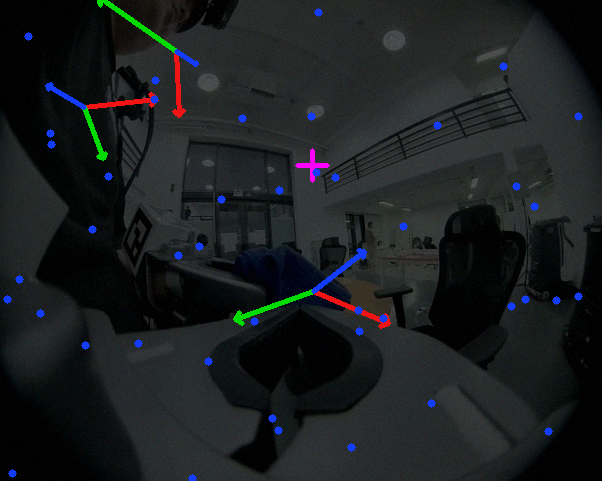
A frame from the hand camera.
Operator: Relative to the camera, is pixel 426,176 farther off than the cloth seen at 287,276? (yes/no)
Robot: Yes.
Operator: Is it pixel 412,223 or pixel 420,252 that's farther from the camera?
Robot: Pixel 412,223.
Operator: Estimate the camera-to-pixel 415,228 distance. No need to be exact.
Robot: About 5.8 m.
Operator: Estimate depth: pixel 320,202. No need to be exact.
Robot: About 5.3 m.
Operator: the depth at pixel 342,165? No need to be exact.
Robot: About 4.4 m.
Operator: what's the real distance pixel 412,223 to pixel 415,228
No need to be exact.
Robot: About 0.3 m.
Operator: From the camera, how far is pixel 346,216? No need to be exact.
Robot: About 6.3 m.
